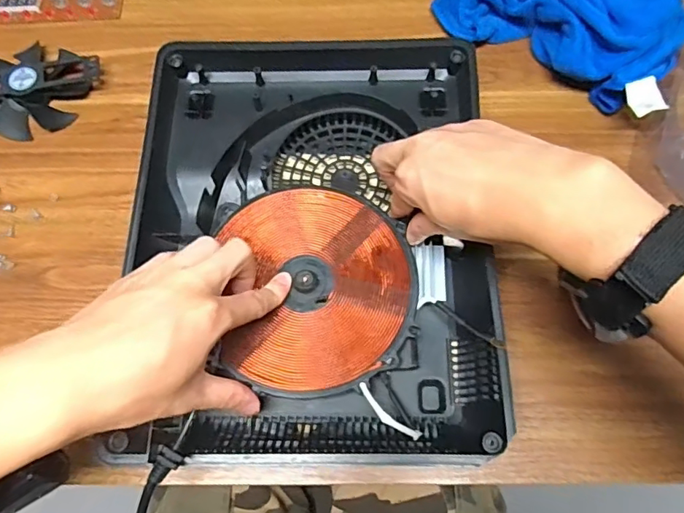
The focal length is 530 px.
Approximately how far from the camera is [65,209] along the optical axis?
0.47 meters

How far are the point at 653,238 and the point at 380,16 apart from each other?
0.40 m

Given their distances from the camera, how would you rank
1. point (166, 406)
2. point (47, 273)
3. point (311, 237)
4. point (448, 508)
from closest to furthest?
point (166, 406), point (311, 237), point (47, 273), point (448, 508)

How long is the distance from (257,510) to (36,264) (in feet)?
1.06

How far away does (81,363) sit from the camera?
0.27 meters

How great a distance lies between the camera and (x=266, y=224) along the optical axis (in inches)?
15.82

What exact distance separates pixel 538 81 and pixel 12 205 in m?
0.50

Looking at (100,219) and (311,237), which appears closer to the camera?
(311,237)

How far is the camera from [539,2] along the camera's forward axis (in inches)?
19.19

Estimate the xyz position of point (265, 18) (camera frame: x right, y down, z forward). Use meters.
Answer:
(-0.079, -0.245, 0.545)

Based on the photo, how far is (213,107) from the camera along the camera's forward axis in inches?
18.45

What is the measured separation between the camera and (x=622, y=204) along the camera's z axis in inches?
10.07

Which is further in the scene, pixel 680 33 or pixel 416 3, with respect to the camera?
pixel 416 3

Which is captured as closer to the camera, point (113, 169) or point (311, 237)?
point (311, 237)

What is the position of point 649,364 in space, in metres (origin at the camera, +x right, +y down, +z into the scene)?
(0.224, 0.079, 0.386)

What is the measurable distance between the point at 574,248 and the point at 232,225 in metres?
0.24

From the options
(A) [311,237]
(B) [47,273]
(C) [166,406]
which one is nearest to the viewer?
(C) [166,406]

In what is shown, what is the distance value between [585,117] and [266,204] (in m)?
0.31

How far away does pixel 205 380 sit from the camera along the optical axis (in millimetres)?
317

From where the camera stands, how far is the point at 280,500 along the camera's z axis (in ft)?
1.86

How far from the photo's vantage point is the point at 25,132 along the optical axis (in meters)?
0.49

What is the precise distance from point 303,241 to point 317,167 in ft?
0.30

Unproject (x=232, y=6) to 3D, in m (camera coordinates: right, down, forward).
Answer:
(-0.115, -0.262, 0.556)
